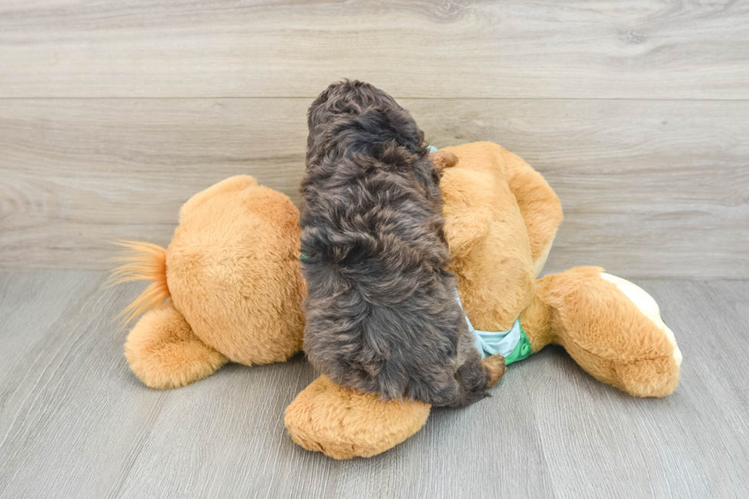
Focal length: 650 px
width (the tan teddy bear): 0.256 metres
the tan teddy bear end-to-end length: 0.450 metres
